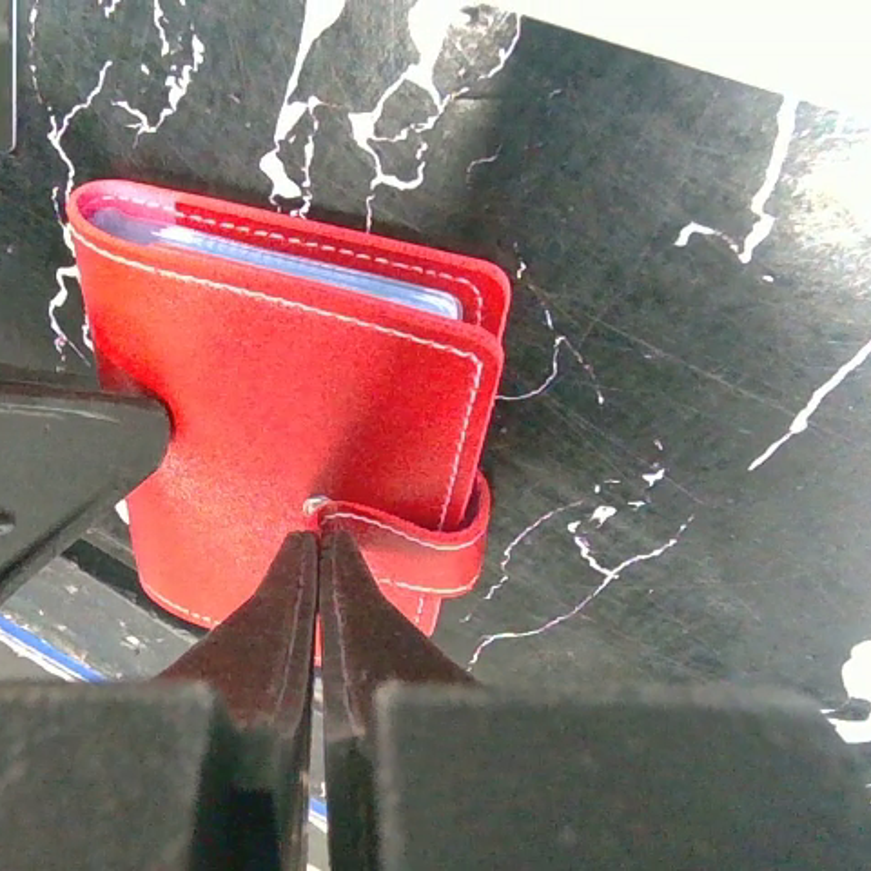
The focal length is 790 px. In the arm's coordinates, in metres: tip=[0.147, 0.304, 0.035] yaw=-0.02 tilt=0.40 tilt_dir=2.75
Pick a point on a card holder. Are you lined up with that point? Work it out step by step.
Card holder: pixel (325, 385)
Spot straight below the gripper: (334, 516)
Offset right in the picture ≈ -0.003 m
Offset up in the picture ≈ 0.031 m
Picture right, in the arm's axes = (cos(yaw), sin(yaw)) = (cos(-0.02), sin(-0.02)) = (1.000, -0.020)
Picture up, in the arm's axes = (-sin(yaw), cos(yaw)) = (0.020, 1.000)
Move = offset right × picture right + offset up × picture up = -0.003 × (1.000, -0.020) + 0.031 × (0.020, 1.000) = (-0.002, 0.031) m
New position = tip + move = (0.147, 0.304) + (-0.002, 0.031) = (0.145, 0.335) m
Distance to move = √((-0.002)² + 0.031²) = 0.031 m
Lined up (within 0.02 m)? 0.031 ≥ 0.02, so no
